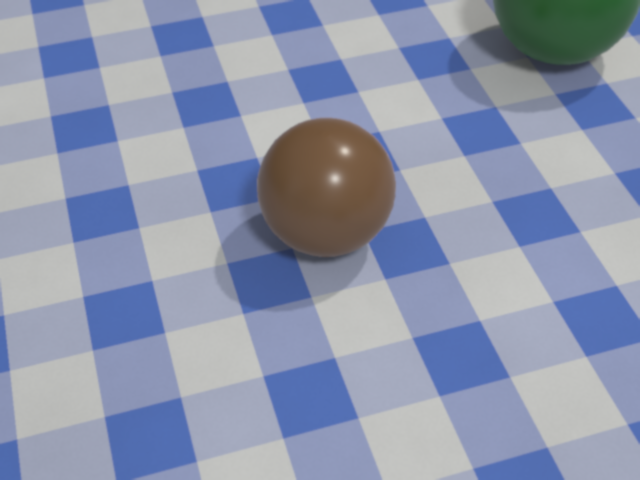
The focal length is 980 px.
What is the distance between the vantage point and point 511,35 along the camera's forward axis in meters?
0.337

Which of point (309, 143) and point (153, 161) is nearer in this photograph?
point (309, 143)

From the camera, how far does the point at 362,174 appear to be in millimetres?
264

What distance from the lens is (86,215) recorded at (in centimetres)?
30.3

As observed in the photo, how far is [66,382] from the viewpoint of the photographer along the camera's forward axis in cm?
26.0

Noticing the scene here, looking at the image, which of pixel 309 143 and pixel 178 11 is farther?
pixel 178 11

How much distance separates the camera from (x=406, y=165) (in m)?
0.316

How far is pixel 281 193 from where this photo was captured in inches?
10.46

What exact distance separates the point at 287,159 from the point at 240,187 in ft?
0.157

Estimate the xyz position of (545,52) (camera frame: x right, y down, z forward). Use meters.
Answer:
(0.076, -0.064, 0.332)

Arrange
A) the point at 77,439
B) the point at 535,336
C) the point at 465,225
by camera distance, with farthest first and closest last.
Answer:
the point at 465,225 > the point at 535,336 > the point at 77,439

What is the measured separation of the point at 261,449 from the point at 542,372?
0.077 m

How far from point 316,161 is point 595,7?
0.118 m

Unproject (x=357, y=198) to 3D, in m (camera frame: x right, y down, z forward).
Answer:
(0.010, -0.011, 0.263)

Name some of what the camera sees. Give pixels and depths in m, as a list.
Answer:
- ball (326,187): 0.261 m

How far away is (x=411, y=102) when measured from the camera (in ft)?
1.110

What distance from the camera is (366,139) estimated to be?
27.0 centimetres

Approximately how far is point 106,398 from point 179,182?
83 mm
